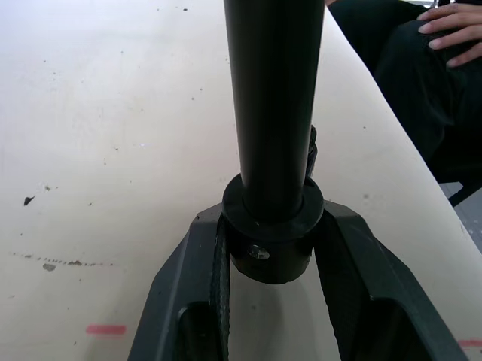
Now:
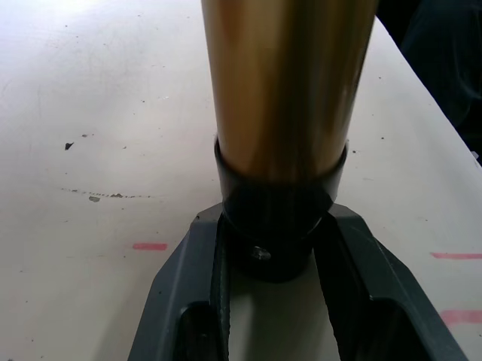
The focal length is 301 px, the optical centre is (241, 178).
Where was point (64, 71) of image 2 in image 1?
[35, 112]
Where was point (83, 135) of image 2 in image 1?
[47, 188]
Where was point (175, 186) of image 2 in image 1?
[142, 251]
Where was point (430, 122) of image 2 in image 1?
[416, 175]
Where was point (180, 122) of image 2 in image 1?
[153, 173]
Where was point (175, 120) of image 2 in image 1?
[149, 171]
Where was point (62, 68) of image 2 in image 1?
[34, 109]
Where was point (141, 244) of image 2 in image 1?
[96, 327]
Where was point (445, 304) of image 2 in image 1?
out of view
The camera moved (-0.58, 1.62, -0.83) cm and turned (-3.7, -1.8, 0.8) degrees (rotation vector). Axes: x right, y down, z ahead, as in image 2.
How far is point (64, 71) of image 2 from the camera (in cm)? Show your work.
In image 1: (35, 112)
Lens distortion: small
Corrected for the turn = (35, 112) rotated by (3.7, 1.8, -0.8) degrees = (44, 96)
Shift in y = 96 - 71 = 25 px
Pixels from centre = 96 - 178 = -82 px
Depth = (focal length × move down - pixels from centre × move ahead) / shift = (301 × 1.62 - (-82) × (-0.83)) / 25 = (487.62 - 68.06) / 25 = 419.56 / 25 = 16.8 cm
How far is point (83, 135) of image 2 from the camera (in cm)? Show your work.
In image 1: (47, 188)
Lens distortion: small
Corrected for the turn = (47, 188) rotated by (3.7, 1.8, -0.8) degrees = (60, 171)
Shift in y = 171 - 135 = 36 px
Pixels from centre = 171 - 178 = -7 px
Depth = (focal length × move down - pixels from centre × move ahead) / shift = (301 × 1.62 - (-7) × (-0.83)) / 36 = (487.62 - 5.81) / 36 = 481.81 / 36 = 13.4 cm
